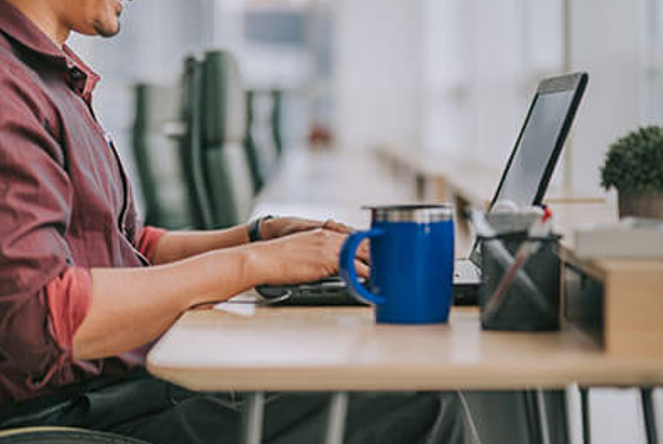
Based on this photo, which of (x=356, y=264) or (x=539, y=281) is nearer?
(x=539, y=281)

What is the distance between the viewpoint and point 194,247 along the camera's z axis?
2.14 meters

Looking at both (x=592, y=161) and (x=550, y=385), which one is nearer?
(x=550, y=385)

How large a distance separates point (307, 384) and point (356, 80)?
8489mm

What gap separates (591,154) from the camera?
3116 mm

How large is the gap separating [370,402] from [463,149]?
4.78 m

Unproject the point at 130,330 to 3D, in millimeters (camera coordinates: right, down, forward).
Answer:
(-221, 119, 1575)

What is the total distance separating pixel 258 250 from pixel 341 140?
26.5 ft

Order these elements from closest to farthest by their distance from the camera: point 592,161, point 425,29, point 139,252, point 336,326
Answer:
point 336,326, point 139,252, point 592,161, point 425,29

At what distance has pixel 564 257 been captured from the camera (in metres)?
1.49

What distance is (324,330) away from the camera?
56.5 inches

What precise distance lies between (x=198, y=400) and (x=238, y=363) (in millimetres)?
412

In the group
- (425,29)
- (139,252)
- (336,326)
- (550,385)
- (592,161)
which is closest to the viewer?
(550,385)

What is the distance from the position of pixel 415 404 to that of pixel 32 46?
2.08 feet

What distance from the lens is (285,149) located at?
1006 centimetres

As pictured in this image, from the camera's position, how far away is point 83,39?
9.21 metres

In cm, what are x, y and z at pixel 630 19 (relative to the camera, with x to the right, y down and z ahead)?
(67, -46, 313)

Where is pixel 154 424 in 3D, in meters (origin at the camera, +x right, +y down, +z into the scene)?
(-0.20, 0.23, 1.63)

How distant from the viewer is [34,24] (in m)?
1.77

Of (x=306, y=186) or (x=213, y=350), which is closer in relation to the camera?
(x=213, y=350)

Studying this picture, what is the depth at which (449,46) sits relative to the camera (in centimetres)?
817

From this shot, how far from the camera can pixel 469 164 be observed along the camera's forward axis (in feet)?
16.8

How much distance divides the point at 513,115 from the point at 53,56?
11.5 feet
